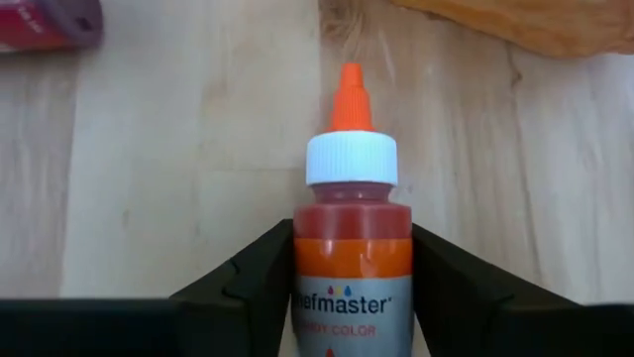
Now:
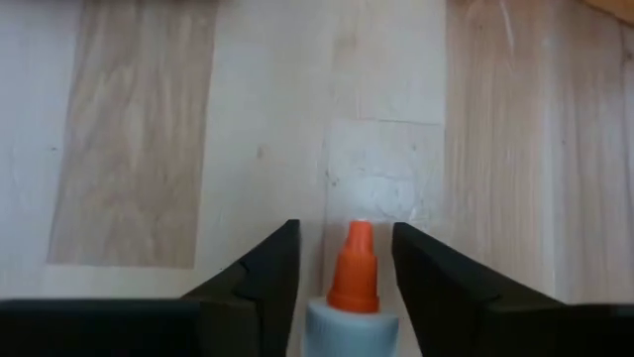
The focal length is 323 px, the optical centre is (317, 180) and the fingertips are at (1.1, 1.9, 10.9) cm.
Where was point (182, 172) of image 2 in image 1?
[43, 242]
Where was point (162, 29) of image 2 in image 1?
[21, 97]
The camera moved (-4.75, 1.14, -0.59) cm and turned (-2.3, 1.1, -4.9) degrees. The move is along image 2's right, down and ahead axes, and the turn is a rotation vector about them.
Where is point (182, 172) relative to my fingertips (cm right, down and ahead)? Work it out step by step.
Same point in image 1: (43, 242)
Lens distortion: small
Corrected for the turn = (43, 242) rotated by (2.3, -1.1, 4.9) degrees = (30, 206)
Parallax in x = 30 - 182 = -152 px
Pixels from centre = 30 - 317 = -287 px
Depth = (focal length * move right - pixels from centre * move ahead) / parallax = (323 * (-4.75) - (-287) * (-0.59)) / (-152) = (-1534.25 - 169.33) / (-152) = -1703.58 / (-152) = 11.2 cm
Right of the camera = (x - centre x) * depth / focal length = (182 - 317) * 11.2 / 323 = -4.7 cm
Down from the camera = (y - centre y) * depth / focal length = (172 - 180) * 11.2 / 323 = -0.3 cm
Offset = (right, down, depth) - fingertips = (-4.7, -0.3, 11.2) - (1.1, 1.9, 10.9) = (-5.8, -2.2, 0.3) cm
If I closed now, would that point be between the fingertips? no
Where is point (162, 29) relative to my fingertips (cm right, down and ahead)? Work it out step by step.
Same point in image 1: (21, 97)
Lens distortion: small
Corrected for the turn = (21, 97) rotated by (2.3, -1.1, 4.9) degrees = (14, 55)
Parallax in x = 14 - 162 = -148 px
Pixels from centre = 14 - 317 = -303 px
Depth = (focal length * move right - pixels from centre * move ahead) / parallax = (323 * (-4.75) - (-303) * (-0.59)) / (-148) = (-1534.25 - 178.77) / (-148) = -1713.02 / (-148) = 11.6 cm
Right of the camera = (x - centre x) * depth / focal length = (162 - 317) * 11.6 / 323 = -5.6 cm
Down from the camera = (y - centre y) * depth / focal length = (29 - 180) * 11.6 / 323 = -5.4 cm
Offset = (right, down, depth) - fingertips = (-5.6, -5.4, 11.6) - (1.1, 1.9, 10.9) = (-6.7, -7.3, 0.7) cm
If I closed now, would that point be between the fingertips? no
